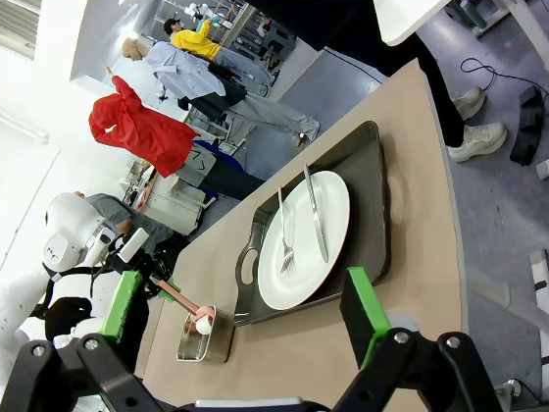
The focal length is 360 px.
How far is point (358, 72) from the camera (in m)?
2.632
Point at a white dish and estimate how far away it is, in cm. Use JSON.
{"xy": [282, 289], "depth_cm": 58.8}
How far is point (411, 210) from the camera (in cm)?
43.6
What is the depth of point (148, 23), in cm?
535.1
